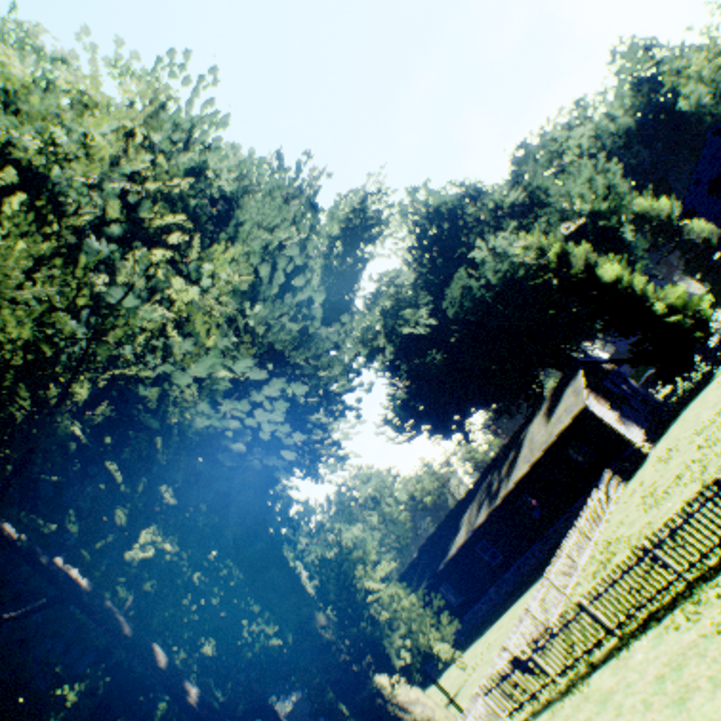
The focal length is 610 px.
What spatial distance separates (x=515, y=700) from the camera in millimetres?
18850

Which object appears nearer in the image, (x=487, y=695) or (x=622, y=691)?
(x=622, y=691)

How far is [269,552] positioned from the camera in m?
27.5

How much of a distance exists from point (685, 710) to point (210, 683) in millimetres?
52050

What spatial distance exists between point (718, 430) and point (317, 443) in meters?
16.2

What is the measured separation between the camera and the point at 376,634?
21039 millimetres

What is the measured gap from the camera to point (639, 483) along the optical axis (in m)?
31.6

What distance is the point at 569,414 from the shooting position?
37812 mm

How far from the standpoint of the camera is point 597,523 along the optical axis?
102 ft

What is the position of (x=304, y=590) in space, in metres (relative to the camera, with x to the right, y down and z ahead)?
(-2.60, 10.21, 27.00)

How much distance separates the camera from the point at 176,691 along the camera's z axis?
35.6 feet

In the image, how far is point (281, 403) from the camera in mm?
16364

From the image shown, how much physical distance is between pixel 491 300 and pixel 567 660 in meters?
39.2

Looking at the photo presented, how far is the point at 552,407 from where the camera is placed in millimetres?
41528

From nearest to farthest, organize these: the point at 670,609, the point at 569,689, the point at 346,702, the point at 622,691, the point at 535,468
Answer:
the point at 622,691, the point at 670,609, the point at 569,689, the point at 346,702, the point at 535,468

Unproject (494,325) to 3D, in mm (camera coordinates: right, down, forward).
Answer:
(11051, -2986, 52668)

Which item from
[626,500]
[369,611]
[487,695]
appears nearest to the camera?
[487,695]

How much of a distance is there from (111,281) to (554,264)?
34.5 meters

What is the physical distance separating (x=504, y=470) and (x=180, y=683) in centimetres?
3481

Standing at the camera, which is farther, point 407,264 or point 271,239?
point 407,264

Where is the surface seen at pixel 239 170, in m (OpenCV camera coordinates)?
(-6.61, -10.21, 32.32)

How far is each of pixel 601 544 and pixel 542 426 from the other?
1349 centimetres

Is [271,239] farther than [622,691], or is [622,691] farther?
[271,239]
